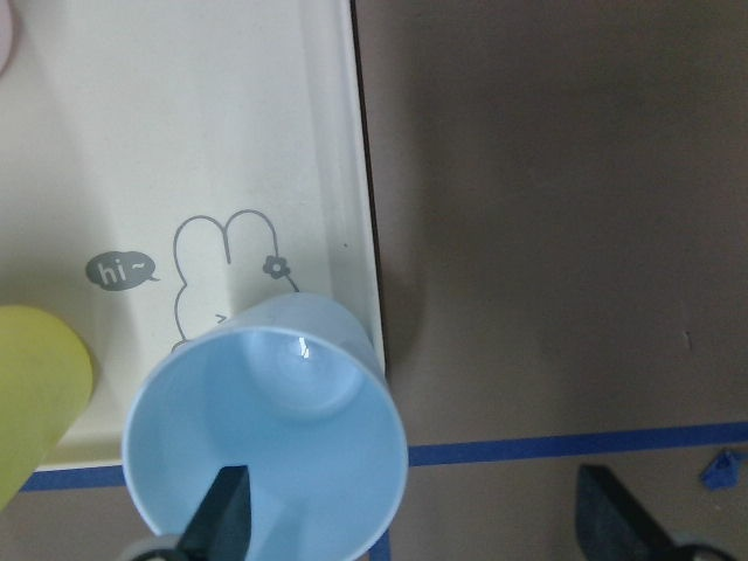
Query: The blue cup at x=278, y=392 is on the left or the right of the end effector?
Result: Left
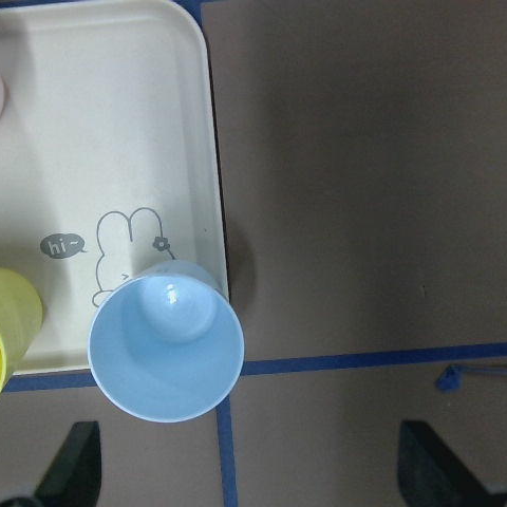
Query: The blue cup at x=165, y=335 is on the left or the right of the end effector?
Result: Left
